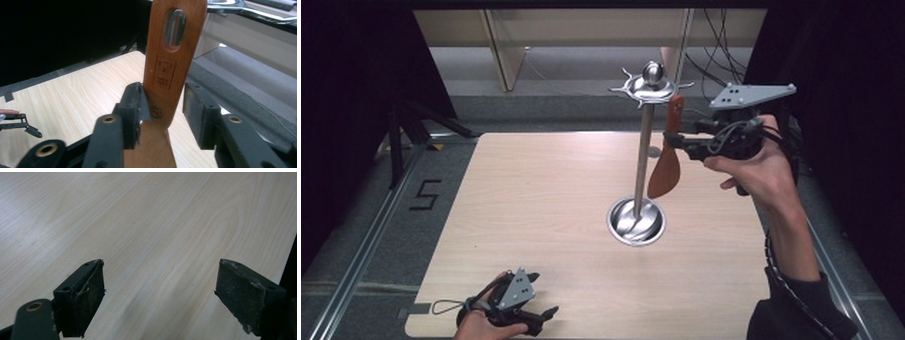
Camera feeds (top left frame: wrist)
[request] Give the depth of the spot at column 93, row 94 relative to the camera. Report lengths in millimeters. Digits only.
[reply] 551
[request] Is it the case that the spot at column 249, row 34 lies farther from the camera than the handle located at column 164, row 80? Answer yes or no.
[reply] Yes
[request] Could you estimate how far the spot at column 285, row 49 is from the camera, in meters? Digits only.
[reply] 1.239
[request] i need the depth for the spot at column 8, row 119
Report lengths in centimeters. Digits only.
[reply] 35.0
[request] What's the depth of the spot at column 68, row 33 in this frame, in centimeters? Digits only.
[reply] 103.9
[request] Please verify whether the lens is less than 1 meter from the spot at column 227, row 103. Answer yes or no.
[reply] No
